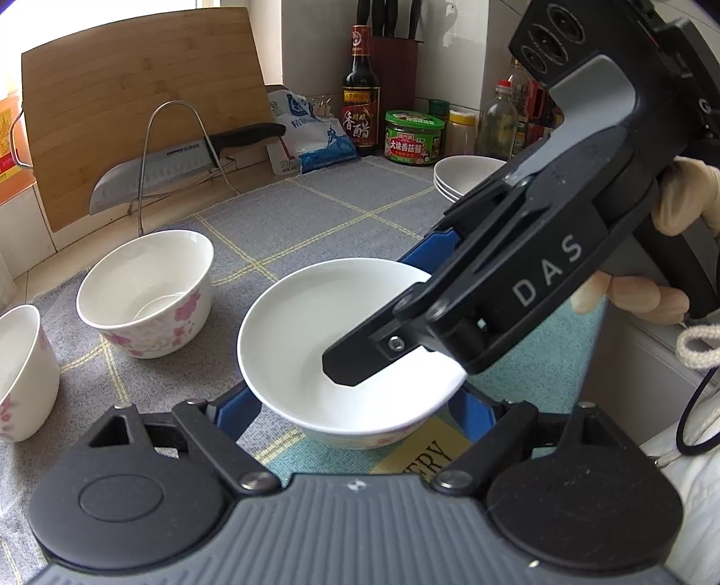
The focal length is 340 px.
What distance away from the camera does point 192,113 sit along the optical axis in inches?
13.92

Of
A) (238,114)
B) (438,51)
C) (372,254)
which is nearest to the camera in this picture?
(372,254)

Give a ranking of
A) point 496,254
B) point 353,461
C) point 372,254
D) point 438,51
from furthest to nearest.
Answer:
point 438,51 → point 372,254 → point 353,461 → point 496,254

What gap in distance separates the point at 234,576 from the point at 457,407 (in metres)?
0.108

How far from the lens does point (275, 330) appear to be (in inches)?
6.68

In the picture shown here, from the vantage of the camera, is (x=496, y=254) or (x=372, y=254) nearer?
(x=496, y=254)

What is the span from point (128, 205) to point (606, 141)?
0.529 m

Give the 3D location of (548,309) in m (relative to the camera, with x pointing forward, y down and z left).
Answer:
(0.068, 0.002, -0.045)

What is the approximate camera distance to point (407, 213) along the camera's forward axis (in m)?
0.385

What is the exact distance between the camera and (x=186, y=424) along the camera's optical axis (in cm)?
8.0

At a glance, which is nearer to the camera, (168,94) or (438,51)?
(168,94)

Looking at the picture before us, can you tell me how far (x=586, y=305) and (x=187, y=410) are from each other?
0.164 m

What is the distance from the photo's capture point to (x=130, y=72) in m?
0.273

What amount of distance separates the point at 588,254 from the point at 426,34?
26.69 inches

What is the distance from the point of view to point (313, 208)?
389 mm

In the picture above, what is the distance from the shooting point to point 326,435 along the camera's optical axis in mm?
113

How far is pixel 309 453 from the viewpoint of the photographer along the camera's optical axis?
0.167m

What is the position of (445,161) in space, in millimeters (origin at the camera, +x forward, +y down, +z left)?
(406, -186, -119)

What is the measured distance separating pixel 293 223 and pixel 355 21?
501 mm

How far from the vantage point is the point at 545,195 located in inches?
2.98

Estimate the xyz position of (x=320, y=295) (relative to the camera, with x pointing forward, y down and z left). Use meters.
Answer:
(0.190, -0.004, 0.020)

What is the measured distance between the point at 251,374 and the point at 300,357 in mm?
41

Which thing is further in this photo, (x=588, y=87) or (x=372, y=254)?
(x=372, y=254)
